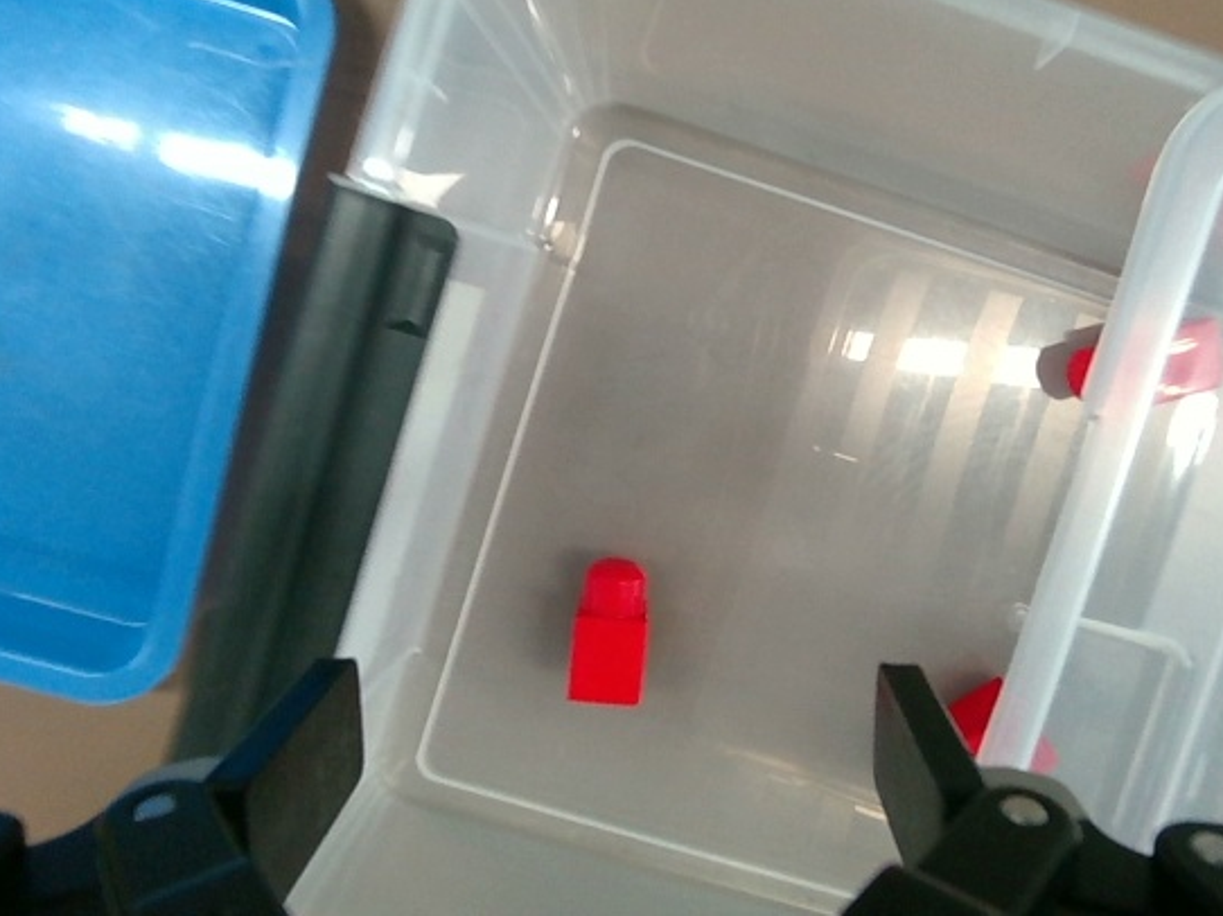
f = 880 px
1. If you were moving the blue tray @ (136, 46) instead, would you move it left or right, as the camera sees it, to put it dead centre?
right
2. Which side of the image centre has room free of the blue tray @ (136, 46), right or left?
right
